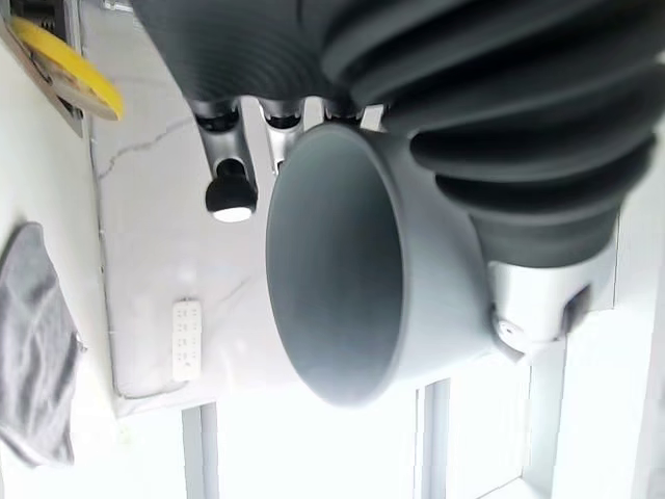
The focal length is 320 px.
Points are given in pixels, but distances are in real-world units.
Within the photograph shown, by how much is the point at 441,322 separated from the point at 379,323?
47mm

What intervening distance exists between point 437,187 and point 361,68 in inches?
1.15

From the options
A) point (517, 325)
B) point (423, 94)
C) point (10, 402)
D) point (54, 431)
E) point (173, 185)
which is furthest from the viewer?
point (173, 185)

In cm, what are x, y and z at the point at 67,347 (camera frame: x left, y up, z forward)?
(39.9, -11.9, 48.0)

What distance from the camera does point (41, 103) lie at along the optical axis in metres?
0.430

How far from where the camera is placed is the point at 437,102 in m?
0.056

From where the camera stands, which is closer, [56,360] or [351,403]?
[351,403]

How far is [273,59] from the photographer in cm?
7.2

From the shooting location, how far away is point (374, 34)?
0.051 meters

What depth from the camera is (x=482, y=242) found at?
0.078 metres

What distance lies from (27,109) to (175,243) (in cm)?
43.1

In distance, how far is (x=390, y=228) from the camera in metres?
0.130

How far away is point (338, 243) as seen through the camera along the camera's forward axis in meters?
0.134

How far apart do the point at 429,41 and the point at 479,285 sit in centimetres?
5.8

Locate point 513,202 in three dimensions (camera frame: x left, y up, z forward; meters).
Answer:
(-0.033, 0.012, 0.061)

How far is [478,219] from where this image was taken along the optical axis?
0.235ft

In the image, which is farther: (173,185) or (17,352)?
(173,185)

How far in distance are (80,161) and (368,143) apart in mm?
745

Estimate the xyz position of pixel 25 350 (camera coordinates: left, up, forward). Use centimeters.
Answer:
(32.9, -8.8, 34.1)

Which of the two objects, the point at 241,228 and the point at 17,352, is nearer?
the point at 17,352

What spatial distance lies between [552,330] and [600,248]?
0.024m

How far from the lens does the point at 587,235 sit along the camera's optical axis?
0.064 meters

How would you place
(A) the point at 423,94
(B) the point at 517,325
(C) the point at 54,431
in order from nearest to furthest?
(A) the point at 423,94
(B) the point at 517,325
(C) the point at 54,431
